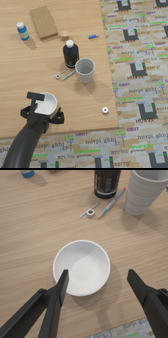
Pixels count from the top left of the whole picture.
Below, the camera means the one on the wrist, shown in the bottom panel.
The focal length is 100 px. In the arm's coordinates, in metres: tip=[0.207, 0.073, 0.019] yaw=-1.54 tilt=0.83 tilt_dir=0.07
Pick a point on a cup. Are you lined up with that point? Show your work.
Cup: at (146, 189)
Going straight down, the gripper lands at: (96, 279)
Error right in the picture ~ 0.098 m
Error up in the picture ~ 0.158 m
Picture right, in the arm's axes = (cos(yaw), sin(yaw)) = (cos(-1.54), sin(-1.54)) = (0.031, -1.000)
Picture up, in the arm's axes = (-sin(yaw), cos(yaw)) = (1.000, 0.031)
Move = error right * picture right + error up * picture up = 0.098 * (0.031, -1.000) + 0.158 * (1.000, 0.031) = (0.161, -0.093) m
Goal = tip + move = (0.207, 0.073) + (0.161, -0.093) = (0.368, -0.020) m
Distance to move = sqrt(0.161**2 + (-0.093)**2) = 0.186 m
Lined up (within 0.02 m)? 0.186 >= 0.02, so no
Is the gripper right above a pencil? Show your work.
Pencil: at (112, 203)
Going straight down, the gripper lands at: (96, 279)
Error right in the picture ~ 0.051 m
Error up in the picture ~ 0.207 m
Picture right, in the arm's axes = (cos(yaw), sin(yaw)) = (cos(-1.54), sin(-1.54)) = (0.031, -1.000)
Picture up, in the arm's axes = (-sin(yaw), cos(yaw)) = (1.000, 0.031)
Move = error right * picture right + error up * picture up = 0.051 * (0.031, -1.000) + 0.207 * (1.000, 0.031) = (0.209, -0.045) m
Goal = tip + move = (0.207, 0.073) + (0.209, -0.045) = (0.416, 0.028) m
Distance to move = sqrt(0.209**2 + (-0.045)**2) = 0.214 m
Lined up (within 0.02 m)? 0.214 >= 0.02, so no
